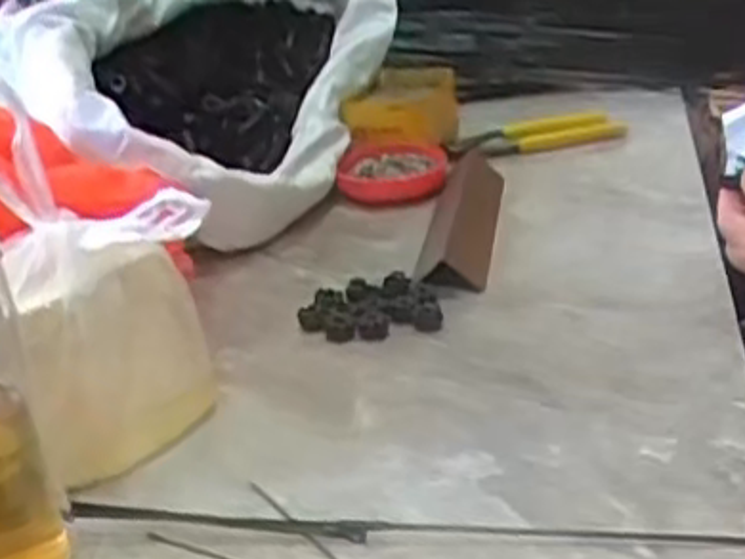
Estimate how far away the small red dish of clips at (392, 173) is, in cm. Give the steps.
Endpoints: (336, 173), (448, 173)
True size ≈ 9.6 cm
Apparent size = 448 - 336 = 112 px
Focal length ≈ 1100 px
Distance = focal length · true size / apparent size = 1100 · 9.6 / 112 = 94.3 cm
